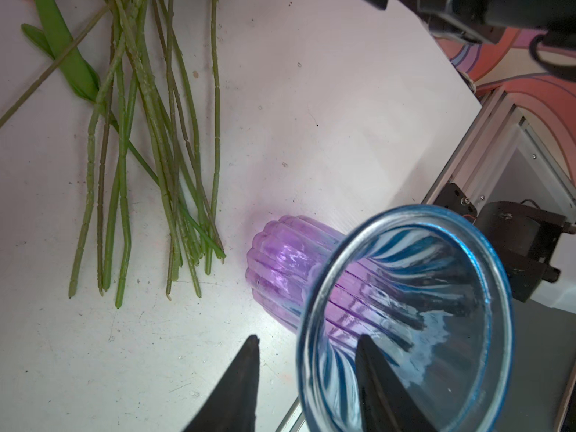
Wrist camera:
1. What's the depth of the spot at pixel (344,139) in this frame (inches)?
About 12.8 in
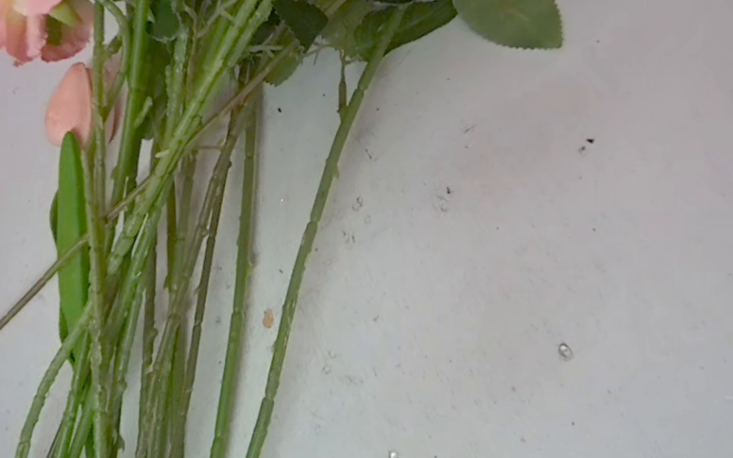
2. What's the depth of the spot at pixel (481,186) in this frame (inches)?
About 10.5 in
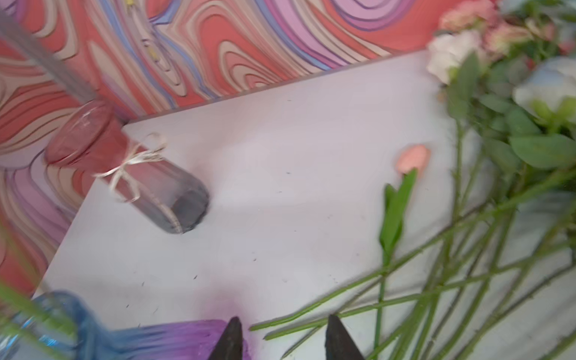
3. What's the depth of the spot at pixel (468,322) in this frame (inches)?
About 10.0 in
